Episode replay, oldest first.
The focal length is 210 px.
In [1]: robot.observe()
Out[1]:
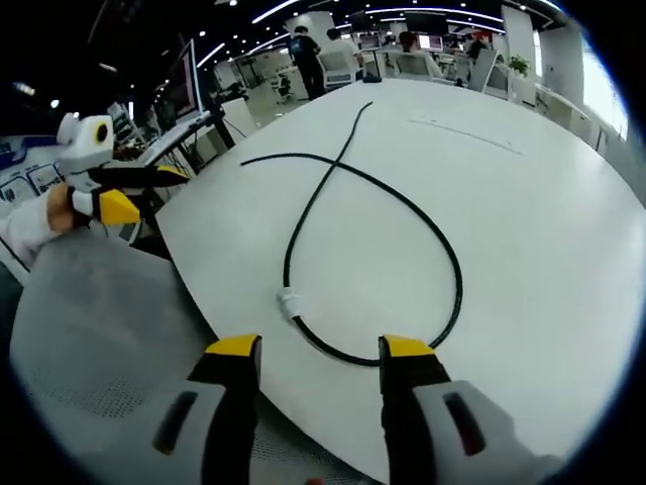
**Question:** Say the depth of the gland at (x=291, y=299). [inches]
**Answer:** 8.0

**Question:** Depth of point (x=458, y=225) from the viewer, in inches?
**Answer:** 8.8

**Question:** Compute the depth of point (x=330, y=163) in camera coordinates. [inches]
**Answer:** 14.5

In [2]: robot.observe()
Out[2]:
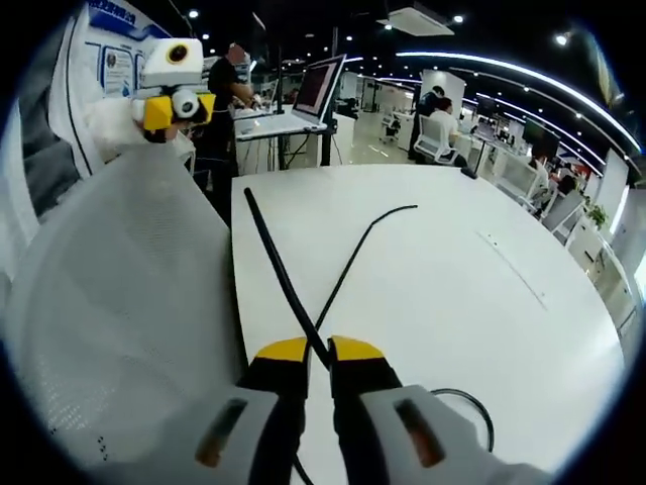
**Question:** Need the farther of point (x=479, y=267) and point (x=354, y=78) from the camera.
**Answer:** point (x=354, y=78)

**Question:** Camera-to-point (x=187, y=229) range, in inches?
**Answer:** 11.0

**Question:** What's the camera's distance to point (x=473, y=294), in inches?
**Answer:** 12.2

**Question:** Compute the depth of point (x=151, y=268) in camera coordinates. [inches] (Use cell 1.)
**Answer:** 10.3

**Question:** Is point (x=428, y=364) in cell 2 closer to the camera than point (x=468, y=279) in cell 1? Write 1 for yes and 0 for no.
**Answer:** 0

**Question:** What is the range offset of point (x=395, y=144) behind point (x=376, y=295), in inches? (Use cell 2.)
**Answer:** 154.9

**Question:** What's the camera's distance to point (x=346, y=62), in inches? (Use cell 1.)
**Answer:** 81.7

